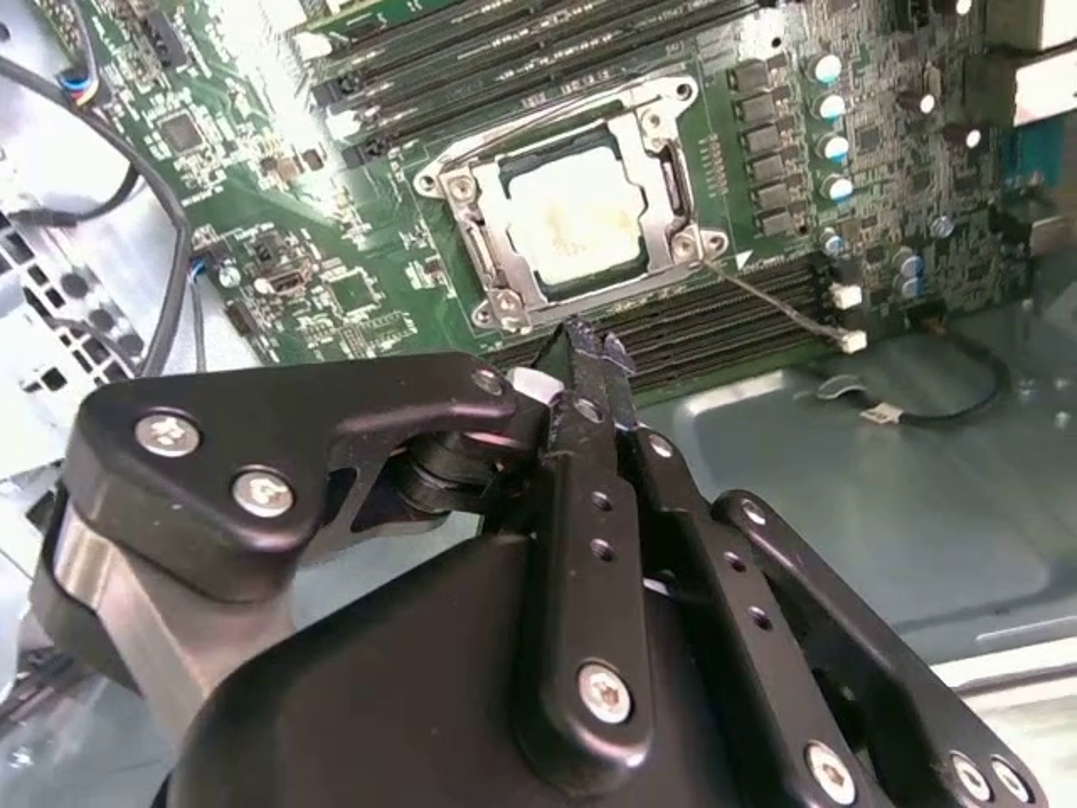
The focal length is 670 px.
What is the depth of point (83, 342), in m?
0.27
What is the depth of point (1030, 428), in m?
0.21
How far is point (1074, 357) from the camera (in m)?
0.20
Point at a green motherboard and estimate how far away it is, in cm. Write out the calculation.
Position in the image: (327, 135)
Edge pixels: (182, 199), (997, 199)
Size in pixels = 997 - 182 = 815 px
Physical size: about 29.9 cm
Distance from the camera = focal length * physical size / size in pixels = 670 * 29.9 / 815 = 24.6 cm
